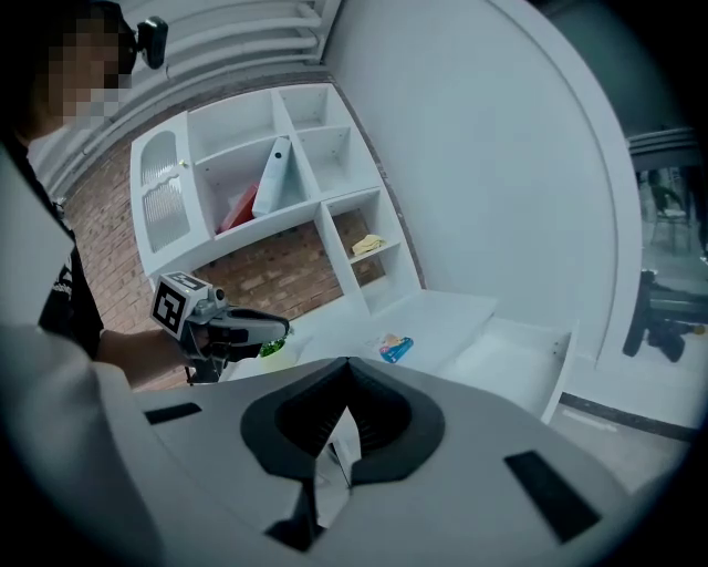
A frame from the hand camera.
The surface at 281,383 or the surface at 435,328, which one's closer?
the surface at 281,383

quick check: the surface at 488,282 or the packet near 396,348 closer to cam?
the packet near 396,348

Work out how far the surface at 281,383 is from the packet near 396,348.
16in

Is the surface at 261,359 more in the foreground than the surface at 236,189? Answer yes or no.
yes

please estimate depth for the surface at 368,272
39in

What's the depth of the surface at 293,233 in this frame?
33in

